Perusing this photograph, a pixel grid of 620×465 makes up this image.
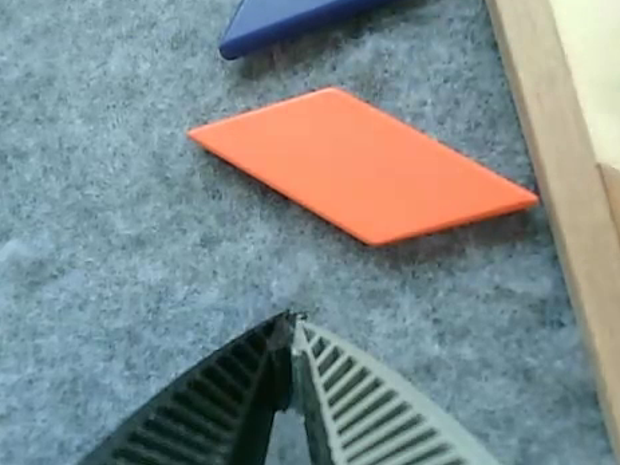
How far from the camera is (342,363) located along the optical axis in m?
0.11

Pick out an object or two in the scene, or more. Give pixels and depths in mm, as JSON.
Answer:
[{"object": "orange parallelogram", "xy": [363, 165], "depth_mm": 124}, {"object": "tray", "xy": [551, 189], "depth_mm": 119}]

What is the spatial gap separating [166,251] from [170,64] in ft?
0.14

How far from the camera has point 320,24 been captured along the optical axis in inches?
5.20

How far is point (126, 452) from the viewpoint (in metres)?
0.09

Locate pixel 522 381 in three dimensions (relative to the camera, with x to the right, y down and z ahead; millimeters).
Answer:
(44, 31, 125)

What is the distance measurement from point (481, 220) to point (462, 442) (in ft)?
0.18

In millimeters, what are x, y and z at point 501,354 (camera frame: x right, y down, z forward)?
(40, 25, 126)

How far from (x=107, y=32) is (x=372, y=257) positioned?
0.271 feet

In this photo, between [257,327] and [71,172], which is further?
[71,172]

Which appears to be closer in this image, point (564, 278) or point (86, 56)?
point (564, 278)

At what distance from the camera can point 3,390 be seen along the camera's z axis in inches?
5.66

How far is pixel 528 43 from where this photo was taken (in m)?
0.12

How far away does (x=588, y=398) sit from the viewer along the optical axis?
123 mm

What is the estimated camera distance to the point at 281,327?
12.4 centimetres

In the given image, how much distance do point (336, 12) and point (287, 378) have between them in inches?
3.03

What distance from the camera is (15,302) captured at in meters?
0.14
